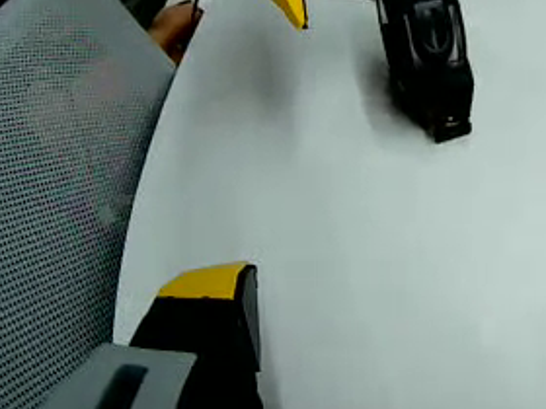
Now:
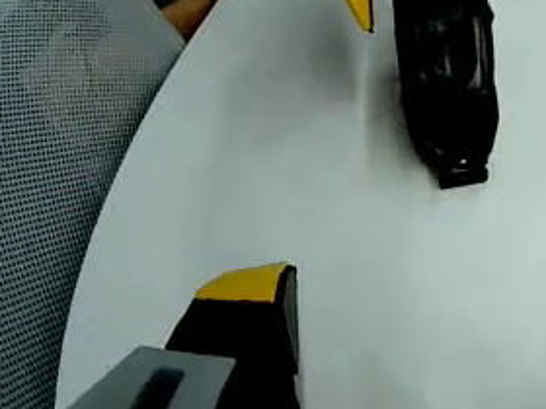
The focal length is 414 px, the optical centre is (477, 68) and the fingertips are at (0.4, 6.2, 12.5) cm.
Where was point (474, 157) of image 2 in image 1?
[459, 114]
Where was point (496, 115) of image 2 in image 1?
[472, 83]
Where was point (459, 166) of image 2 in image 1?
[449, 121]
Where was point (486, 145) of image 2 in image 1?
[467, 105]
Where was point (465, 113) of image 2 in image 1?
[449, 81]
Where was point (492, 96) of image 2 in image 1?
[467, 67]
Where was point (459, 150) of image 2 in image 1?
[446, 110]
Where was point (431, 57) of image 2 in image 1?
[421, 37]
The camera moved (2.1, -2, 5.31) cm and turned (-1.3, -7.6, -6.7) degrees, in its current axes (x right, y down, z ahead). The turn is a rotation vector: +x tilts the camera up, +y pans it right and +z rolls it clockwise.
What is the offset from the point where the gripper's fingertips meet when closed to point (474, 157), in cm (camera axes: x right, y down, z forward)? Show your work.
Same point in image 1: (459, 114)
Lens distortion: small
With the camera's turn undone = (459, 114) rotated by (1.3, 7.6, 6.7) degrees = (509, 105)
Disparity in y = 105 − 157 = -52 px
Pixels from centre = 105 − 68 = 37 px
Depth = (focal length × move down − pixels from centre × move ahead) / disparity = (414 × (-2) − 37 × 5.31) / (-52) = (-828 − 196.47) / (-52) = -1024.47 / (-52) = 19.7 cm
Right of the camera = (x − centre x) × depth / focal length = (474 − 477) × 19.7 / 414 = -0.1 cm
Down from the camera = (y − centre y) × depth / focal length = (157 − 68) × 19.7 / 414 = 4.2 cm
Offset = (right, down, depth) − fingertips = (-0.1, 4.2, 19.7) − (0.4, 6.2, 12.5) = (-0.5, -2.0, 7.2) cm
Is that point where the fingertips would close? no
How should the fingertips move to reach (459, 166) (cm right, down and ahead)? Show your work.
Same point in image 1: (449, 121)
Lens distortion: small
With the camera's turn undone = (449, 121) rotated by (1.3, 7.6, 6.7) degrees = (498, 111)
Disparity in y = 111 − 166 = -55 px
Pixels from centre = 111 − 68 = 43 px
Depth = (focal length × move down − pixels from centre × move ahead) / disparity = (414 × (-2) − 43 × 5.31) / (-55) = (-828 − 228.33) / (-55) = -1056.33 / (-55) = 19.2 cm
Right of the camera = (x − centre x) × depth / focal length = (459 − 477) × 19.2 / 414 = -0.8 cm
Down from the camera = (y − centre y) × depth / focal length = (166 − 68) × 19.2 / 414 = 4.5 cm
Offset = (right, down, depth) − fingertips = (-0.8, 4.5, 19.2) − (0.4, 6.2, 12.5) = (-1.2, -1.7, 6.7) cm
Is that point where the fingertips would close? no
